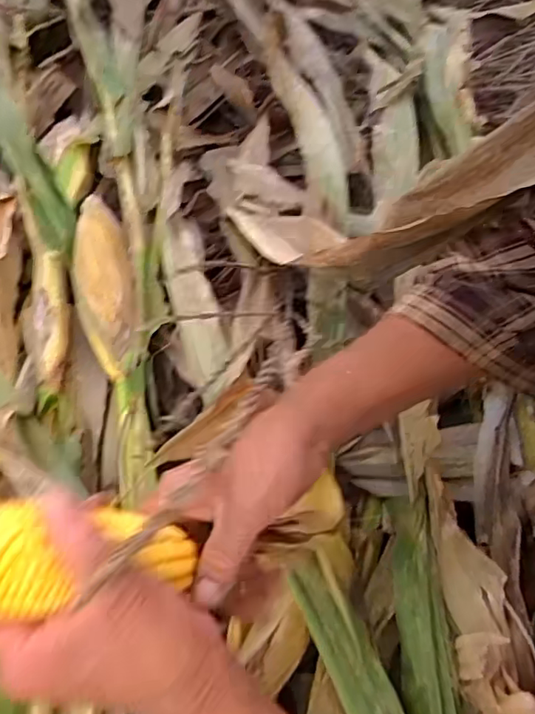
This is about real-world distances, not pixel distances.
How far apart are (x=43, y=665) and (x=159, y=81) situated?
0.925m

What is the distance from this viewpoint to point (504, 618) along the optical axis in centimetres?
42.4

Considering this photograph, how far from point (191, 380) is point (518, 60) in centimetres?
106.2

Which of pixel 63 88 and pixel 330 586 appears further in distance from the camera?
pixel 63 88

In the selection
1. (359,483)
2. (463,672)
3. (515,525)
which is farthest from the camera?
(359,483)

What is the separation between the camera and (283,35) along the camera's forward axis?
3.037ft

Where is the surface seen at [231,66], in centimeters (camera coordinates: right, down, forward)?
(-6.9, -55.5, 108.4)

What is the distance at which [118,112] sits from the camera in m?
0.796

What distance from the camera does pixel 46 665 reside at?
0.746 ft

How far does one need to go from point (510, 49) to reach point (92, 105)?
34.85 inches

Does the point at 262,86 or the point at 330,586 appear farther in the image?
the point at 262,86

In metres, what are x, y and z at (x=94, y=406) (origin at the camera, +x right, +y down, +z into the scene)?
(-0.181, 0.052, 0.596)

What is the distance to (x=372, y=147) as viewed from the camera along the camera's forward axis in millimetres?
811

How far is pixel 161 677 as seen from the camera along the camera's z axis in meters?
0.235

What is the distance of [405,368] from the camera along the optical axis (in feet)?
1.089

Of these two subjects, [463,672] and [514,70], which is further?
[514,70]

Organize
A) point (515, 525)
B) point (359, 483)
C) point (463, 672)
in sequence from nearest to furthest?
point (463, 672) < point (515, 525) < point (359, 483)

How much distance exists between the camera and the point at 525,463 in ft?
1.688

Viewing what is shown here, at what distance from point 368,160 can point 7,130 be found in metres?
0.475

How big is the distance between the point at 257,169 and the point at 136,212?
0.549ft

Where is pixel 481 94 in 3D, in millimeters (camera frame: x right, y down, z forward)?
(420, -516, 1113)

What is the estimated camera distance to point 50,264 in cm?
64.4

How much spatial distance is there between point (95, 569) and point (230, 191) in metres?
0.604
